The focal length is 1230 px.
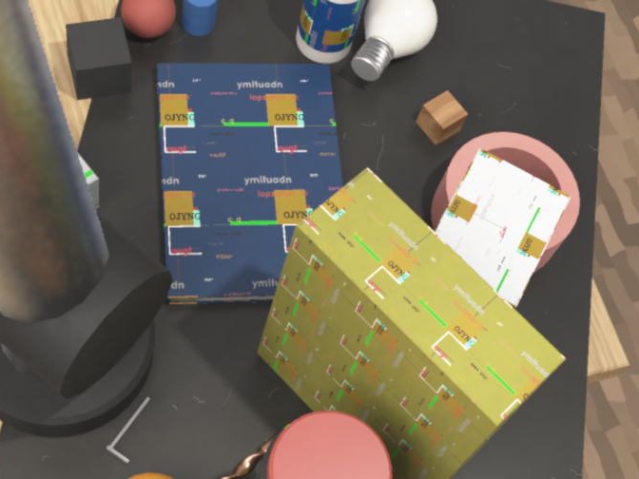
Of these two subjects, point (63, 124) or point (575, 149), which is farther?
point (575, 149)

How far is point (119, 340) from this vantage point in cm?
75.9

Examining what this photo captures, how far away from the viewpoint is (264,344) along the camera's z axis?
33.86 inches

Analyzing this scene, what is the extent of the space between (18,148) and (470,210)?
1.172 ft

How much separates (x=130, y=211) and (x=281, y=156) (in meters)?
0.123

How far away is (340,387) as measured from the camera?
2.630 ft

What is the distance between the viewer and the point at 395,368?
0.718m

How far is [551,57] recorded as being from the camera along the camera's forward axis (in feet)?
3.410

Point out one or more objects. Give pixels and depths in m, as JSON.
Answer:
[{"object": "cube", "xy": [99, 58], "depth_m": 0.921}, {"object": "hex key", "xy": [124, 431], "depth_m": 0.840}, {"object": "bulb", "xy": [393, 33], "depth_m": 0.968}, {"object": "book", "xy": [241, 172], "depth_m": 0.932}]

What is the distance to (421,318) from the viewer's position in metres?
0.684

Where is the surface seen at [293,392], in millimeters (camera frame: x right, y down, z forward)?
(-19, 109, 875)

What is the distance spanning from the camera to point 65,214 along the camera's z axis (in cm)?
59.1

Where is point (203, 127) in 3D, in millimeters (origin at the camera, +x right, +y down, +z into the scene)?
(-89, -86, 944)

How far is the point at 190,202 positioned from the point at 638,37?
49.75 inches

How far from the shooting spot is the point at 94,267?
0.683 m

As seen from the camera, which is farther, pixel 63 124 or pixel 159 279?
pixel 159 279

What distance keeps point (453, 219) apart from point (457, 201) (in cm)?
1.3

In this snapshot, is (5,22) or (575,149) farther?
(575,149)
